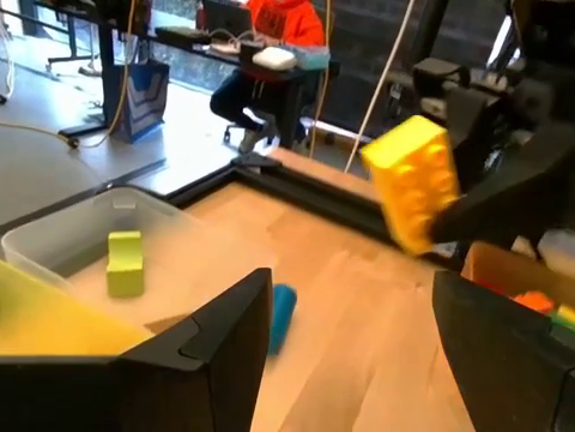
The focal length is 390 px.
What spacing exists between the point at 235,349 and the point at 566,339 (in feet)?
0.190

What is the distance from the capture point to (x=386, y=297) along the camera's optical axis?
42.3cm

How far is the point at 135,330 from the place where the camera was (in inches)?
9.92

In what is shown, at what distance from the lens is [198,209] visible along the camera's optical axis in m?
0.509

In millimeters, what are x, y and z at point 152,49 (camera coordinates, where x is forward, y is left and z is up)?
(2788, 948, 1171)

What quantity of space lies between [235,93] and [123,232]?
7.822 ft

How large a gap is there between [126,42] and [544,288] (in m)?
2.702

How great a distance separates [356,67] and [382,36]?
29.1cm

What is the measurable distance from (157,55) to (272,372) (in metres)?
3.045

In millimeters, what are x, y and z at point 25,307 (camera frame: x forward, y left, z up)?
(289, 190, -67)

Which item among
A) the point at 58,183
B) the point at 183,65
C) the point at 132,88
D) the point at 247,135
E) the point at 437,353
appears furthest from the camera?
the point at 183,65

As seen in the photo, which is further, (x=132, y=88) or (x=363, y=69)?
(x=363, y=69)

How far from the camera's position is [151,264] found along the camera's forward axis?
0.401 m

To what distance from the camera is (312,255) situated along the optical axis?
0.467 meters

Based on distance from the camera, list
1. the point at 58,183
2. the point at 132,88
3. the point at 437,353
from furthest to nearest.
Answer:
the point at 132,88, the point at 58,183, the point at 437,353

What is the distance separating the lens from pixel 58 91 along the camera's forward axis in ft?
10.557

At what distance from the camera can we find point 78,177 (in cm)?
221.3

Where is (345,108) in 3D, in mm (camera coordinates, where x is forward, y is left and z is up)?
(3163, -479, 877)

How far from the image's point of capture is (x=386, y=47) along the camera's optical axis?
2.879 m

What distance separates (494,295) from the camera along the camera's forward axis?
0.271ft

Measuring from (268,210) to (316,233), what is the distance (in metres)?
0.076

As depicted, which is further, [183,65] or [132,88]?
[183,65]

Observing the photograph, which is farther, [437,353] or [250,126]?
[250,126]
